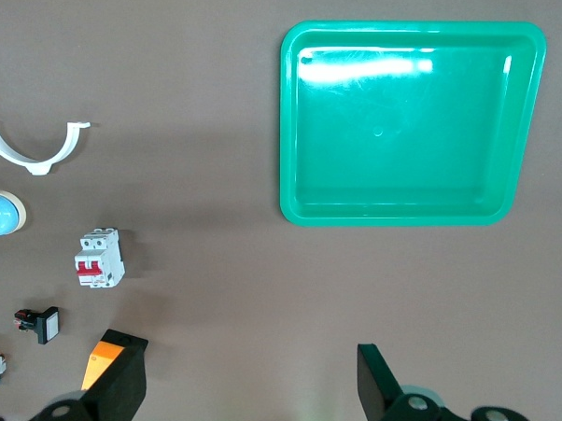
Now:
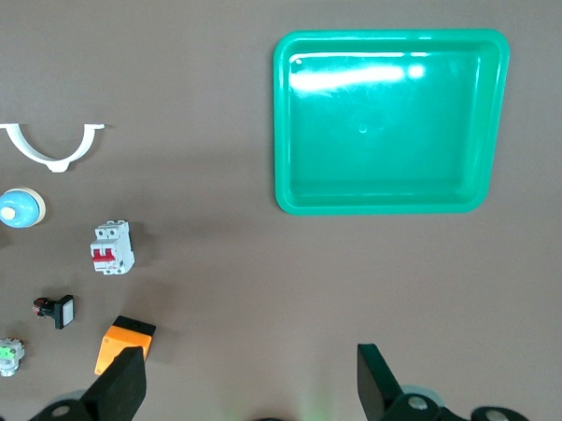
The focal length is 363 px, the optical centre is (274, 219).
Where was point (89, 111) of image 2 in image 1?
[73, 108]
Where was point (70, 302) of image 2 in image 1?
[54, 316]
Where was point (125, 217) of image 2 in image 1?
[114, 224]
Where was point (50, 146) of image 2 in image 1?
[30, 146]
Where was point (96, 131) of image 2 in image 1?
[81, 130]
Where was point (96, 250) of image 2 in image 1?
[81, 263]
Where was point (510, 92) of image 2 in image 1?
[542, 94]
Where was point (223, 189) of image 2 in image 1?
[222, 195]
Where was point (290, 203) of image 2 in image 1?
[296, 212]
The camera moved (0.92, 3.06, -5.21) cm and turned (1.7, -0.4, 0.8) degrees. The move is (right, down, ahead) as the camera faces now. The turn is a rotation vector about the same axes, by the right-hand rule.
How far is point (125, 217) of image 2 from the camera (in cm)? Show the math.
Match in image 1: (114, 224)
Lens distortion: small
Corrected for the turn = (114, 224) rotated by (-1.7, 0.4, -0.8) degrees = (117, 237)
Parallax in y = 237 - 217 = 20 px
Pixels from centre = 237 - 219 = 18 px
Depth = (focal length * move down - pixels from centre * move ahead) / parallax = (363 * 3.06 - 18 * (-5.21)) / 20 = (1110.78 - (-93.78)) / 20 = 1204.56 / 20 = 60.2 cm
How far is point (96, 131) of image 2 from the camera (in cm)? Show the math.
Match in image 1: (81, 130)
Lens distortion: small
Corrected for the turn = (81, 130) rotated by (-1.7, 0.4, -0.8) degrees = (84, 144)
Parallax in y = 144 - 131 = 13 px
Pixels from centre = 144 - 219 = -75 px
Depth = (focal length * move down - pixels from centre * move ahead) / parallax = (363 * 3.06 - (-75) * (-5.21)) / 13 = (1110.78 - 390.75) / 13 = 720.03 / 13 = 55.4 cm
